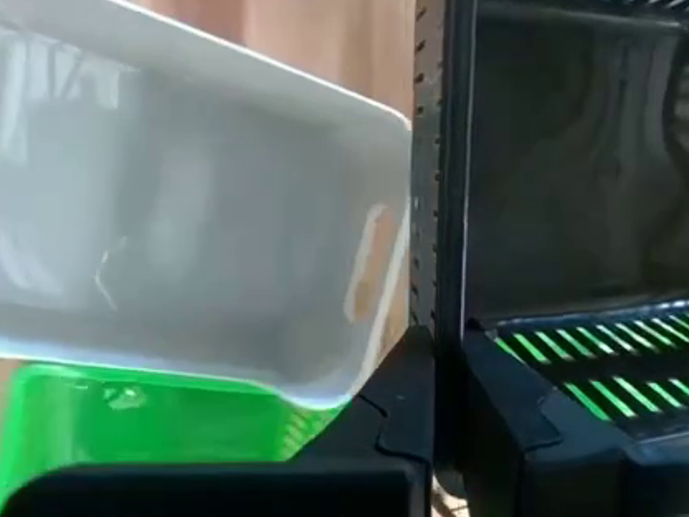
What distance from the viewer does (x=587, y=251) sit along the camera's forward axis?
0.203 m

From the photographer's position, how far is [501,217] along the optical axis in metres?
0.191

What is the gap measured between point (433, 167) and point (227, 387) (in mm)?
252

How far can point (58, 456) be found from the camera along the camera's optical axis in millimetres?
290

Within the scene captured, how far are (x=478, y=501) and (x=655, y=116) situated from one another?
0.592 feet

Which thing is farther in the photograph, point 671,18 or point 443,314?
point 671,18

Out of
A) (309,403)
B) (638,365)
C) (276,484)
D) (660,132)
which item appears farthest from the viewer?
(309,403)

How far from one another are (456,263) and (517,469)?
0.042 metres

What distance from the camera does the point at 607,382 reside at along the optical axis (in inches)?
6.44

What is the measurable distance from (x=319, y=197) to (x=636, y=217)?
176 mm

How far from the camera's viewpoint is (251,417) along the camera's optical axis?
0.328 m

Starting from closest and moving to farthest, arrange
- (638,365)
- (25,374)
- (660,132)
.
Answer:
(638,365) < (660,132) < (25,374)

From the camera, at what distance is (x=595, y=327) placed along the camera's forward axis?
196 mm

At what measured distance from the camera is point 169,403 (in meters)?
0.307

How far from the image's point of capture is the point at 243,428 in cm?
32.7

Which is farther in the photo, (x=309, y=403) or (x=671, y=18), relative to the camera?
(x=309, y=403)

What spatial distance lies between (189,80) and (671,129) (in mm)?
227

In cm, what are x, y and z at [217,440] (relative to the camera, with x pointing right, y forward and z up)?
(-7.4, 32.2, -10.7)

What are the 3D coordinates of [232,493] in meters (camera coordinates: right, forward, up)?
(-0.007, 0.035, -0.015)

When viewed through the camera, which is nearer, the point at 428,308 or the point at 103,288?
the point at 428,308

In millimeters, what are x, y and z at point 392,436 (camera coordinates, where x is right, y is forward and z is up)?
(6, 63, -21)

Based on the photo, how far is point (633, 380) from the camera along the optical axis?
0.539ft

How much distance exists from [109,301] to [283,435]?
0.131 meters
